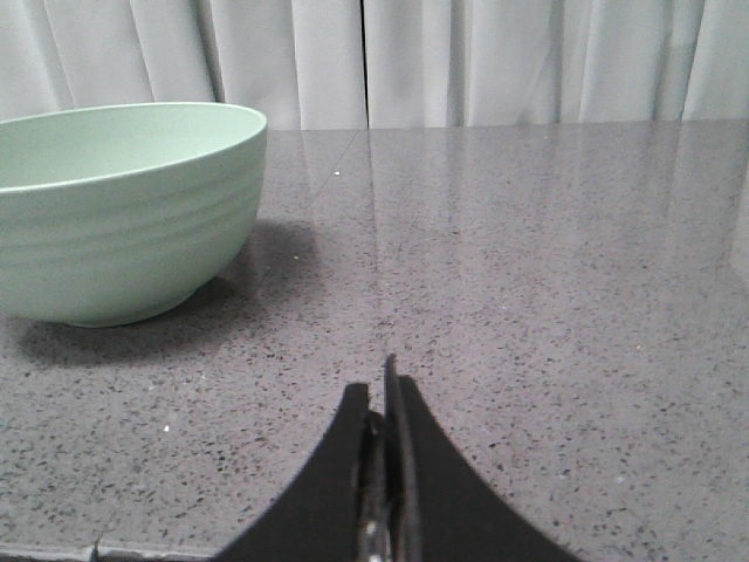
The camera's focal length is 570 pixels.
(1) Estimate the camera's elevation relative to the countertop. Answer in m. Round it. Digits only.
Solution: 0.16
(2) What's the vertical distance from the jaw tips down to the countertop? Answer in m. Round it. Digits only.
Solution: 0.08
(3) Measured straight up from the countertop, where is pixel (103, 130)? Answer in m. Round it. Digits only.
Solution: 0.08
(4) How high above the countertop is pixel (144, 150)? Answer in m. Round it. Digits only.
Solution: 0.07
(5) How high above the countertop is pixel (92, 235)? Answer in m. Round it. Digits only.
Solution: 0.07
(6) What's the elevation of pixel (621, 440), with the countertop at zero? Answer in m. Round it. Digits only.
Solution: 0.00
